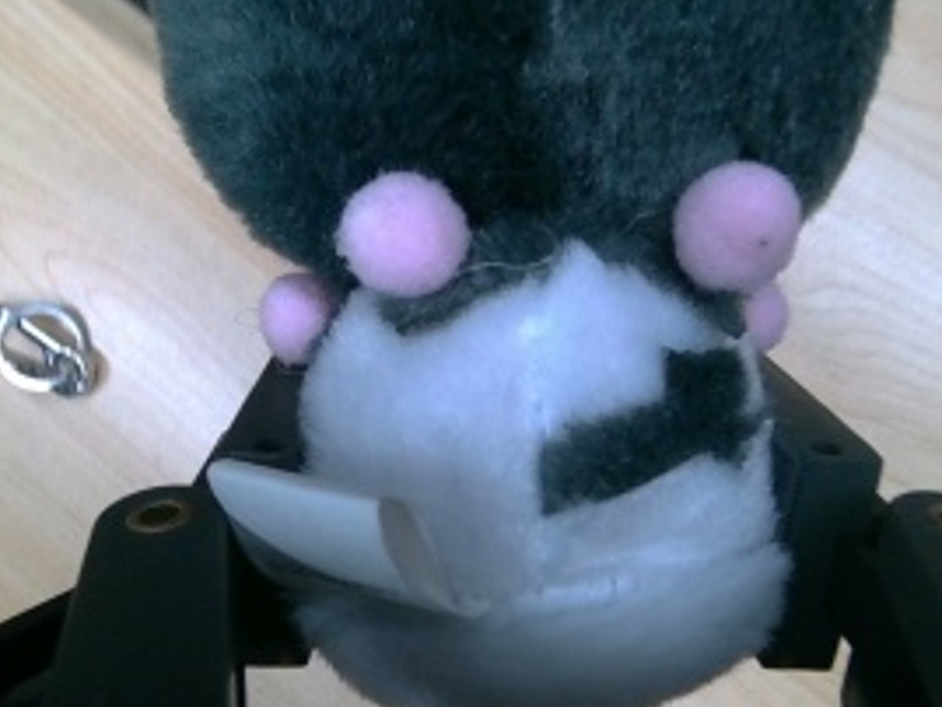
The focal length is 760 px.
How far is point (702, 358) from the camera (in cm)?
7.2
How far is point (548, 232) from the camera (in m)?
0.07
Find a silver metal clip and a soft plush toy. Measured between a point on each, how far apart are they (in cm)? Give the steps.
Silver metal clip: pixel (33, 344), depth ≈ 27.7 cm
Soft plush toy: pixel (527, 127), depth ≈ 6.5 cm
Offset across the image ≈ 15.9 cm
Depth offset = 27.7 - 6.5 = 21.2 cm
Straight-line distance = √(offset across the image² + depth offset²) = √(15.9² + 21.2²) = 26.5 cm
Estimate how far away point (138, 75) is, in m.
0.27
